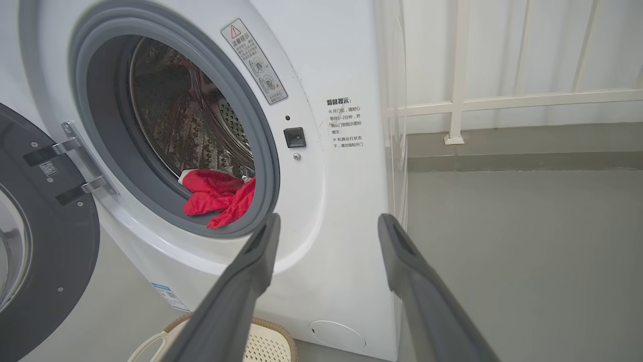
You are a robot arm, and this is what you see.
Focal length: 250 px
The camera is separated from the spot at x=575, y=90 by 29.0in.
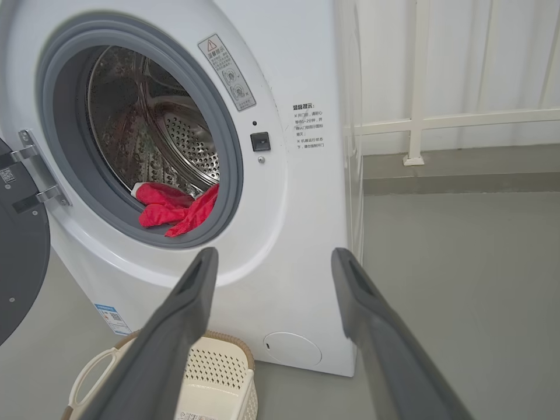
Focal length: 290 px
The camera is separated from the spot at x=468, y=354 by 19.9in.
